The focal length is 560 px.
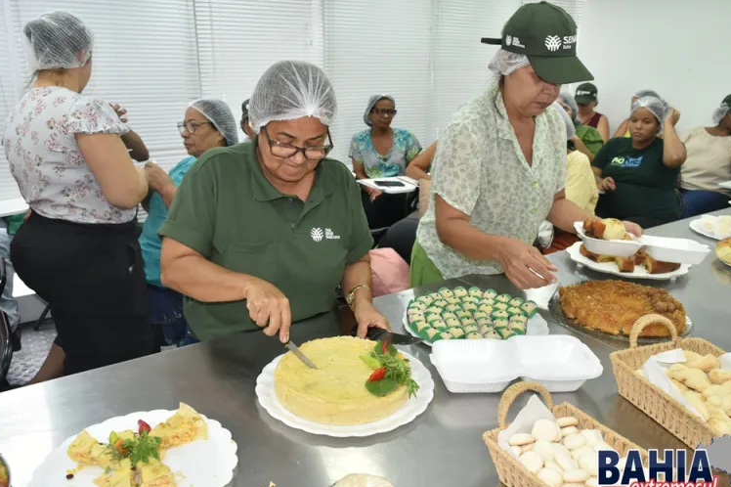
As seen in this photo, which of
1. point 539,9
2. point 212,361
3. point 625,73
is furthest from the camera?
point 625,73

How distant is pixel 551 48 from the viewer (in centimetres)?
202

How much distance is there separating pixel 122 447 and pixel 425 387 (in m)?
0.74

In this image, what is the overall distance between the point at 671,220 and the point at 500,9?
161 inches

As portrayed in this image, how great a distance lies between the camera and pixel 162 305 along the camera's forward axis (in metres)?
3.44

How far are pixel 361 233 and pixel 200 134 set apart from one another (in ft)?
6.49

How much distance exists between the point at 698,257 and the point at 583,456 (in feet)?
4.67

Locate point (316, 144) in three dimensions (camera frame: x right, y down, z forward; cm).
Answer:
(-16, -32, 180)

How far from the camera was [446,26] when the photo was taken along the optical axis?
7060 mm

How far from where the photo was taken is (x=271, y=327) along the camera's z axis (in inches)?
60.8

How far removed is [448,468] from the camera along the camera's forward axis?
1.23m

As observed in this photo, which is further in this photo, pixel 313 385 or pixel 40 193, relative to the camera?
pixel 40 193

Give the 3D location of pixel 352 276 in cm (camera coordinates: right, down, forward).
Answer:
(-5, 12, 206)

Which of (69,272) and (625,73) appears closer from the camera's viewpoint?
(69,272)

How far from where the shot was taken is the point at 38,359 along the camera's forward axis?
13.7ft

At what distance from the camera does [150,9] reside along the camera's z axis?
16.9 feet

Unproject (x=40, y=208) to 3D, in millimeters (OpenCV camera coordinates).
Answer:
(-1501, -160, 2581)

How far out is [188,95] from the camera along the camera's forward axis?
5552 millimetres

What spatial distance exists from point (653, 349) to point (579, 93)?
22.4ft

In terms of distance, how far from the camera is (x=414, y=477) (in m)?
1.20

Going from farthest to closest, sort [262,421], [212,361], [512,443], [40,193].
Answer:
1. [40,193]
2. [212,361]
3. [262,421]
4. [512,443]

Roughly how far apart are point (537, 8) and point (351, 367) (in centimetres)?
148

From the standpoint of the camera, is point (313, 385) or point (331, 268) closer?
point (313, 385)
